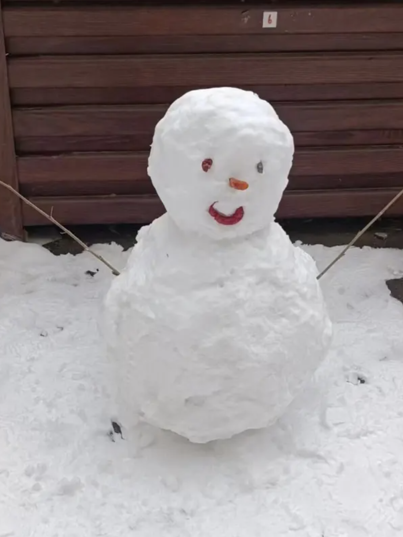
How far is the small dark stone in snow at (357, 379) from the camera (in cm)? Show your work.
Edge pixels: (347, 376), (365, 382)
Actual size ≈ 6.0 cm
Size in pixels = sqrt((365 - 347)^2 + (382 - 376)^2) = 19 px
Focal length ≈ 720 px
Depth = focal length * actual size / size in pixels = 720 * 6.0 / 19 = 227.4 cm
